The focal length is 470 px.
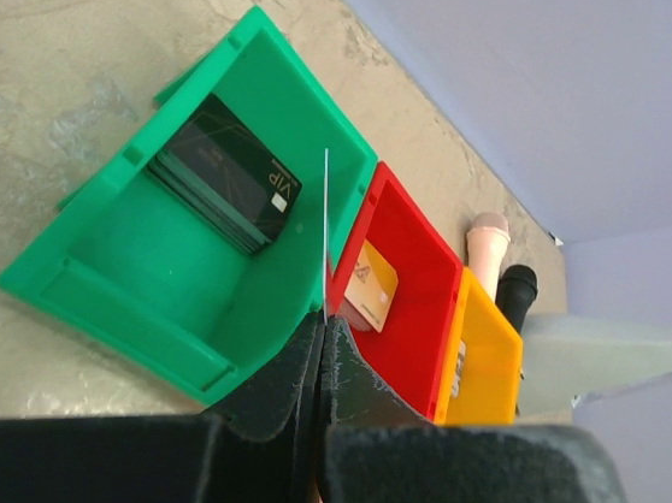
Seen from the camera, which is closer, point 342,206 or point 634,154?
point 342,206

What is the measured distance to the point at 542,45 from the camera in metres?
0.50

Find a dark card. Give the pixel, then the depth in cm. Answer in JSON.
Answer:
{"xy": [223, 173], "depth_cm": 28.3}

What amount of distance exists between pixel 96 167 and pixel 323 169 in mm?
139

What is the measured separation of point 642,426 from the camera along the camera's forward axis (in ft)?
2.17

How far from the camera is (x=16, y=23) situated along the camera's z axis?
0.24 m

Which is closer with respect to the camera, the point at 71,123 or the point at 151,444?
the point at 151,444

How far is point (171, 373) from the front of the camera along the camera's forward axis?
0.748 feet

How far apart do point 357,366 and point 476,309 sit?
31.9cm

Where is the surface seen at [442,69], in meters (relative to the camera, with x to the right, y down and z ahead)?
(0.127, -0.217, 0.551)

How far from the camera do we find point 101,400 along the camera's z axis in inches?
9.25

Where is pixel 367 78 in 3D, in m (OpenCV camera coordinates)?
(0.032, -0.172, 0.466)

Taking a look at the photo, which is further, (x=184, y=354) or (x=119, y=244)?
(x=119, y=244)

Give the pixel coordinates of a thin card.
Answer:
(325,222)

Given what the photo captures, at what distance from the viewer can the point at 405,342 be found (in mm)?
350

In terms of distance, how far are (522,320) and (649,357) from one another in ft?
0.43

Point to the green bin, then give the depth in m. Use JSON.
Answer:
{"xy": [140, 258], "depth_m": 0.262}

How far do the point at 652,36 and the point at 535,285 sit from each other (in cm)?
29.6

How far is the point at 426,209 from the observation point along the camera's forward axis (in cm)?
50.3

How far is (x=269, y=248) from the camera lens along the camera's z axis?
0.31 meters
